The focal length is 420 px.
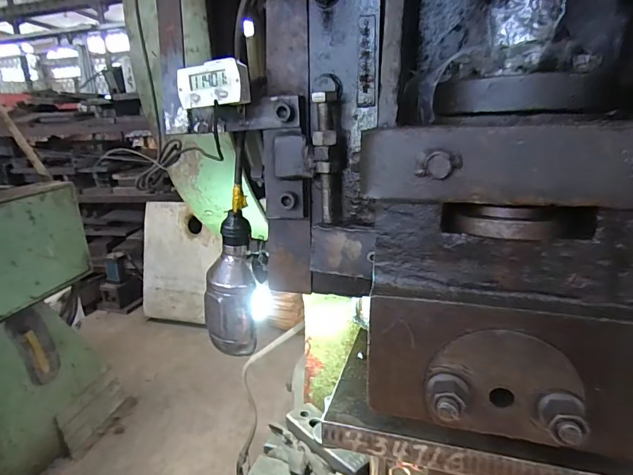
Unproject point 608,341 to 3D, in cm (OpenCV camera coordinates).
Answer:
(20.0, 7.1, 30.1)

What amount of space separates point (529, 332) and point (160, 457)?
202.1 cm

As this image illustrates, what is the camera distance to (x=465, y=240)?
33.4cm

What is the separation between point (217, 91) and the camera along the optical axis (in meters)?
0.401

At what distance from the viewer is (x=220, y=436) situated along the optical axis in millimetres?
1928

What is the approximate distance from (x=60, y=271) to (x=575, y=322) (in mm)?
1819

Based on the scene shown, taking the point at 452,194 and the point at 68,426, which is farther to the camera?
the point at 68,426

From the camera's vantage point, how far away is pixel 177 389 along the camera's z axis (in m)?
2.294

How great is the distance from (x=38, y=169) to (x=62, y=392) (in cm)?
102.0

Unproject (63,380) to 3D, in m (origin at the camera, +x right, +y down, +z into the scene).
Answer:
(-1.144, 0.647, 1.876)

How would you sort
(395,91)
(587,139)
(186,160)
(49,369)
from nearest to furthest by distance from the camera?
(587,139)
(395,91)
(186,160)
(49,369)

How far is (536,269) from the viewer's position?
32.3 centimetres

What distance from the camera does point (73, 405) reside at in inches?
76.30

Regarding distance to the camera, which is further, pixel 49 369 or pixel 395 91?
pixel 49 369

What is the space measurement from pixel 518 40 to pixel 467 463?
1.109ft

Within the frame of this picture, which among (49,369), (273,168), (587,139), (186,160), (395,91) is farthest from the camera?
(49,369)

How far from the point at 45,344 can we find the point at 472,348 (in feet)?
6.280

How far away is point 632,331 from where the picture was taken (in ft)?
0.961

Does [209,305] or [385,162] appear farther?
[209,305]

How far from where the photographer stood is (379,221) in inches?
13.70

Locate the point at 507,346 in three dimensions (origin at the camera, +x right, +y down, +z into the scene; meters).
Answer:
(0.143, 0.081, 0.324)

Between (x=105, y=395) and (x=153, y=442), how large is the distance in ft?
1.200

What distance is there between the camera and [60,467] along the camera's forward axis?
74.05 inches
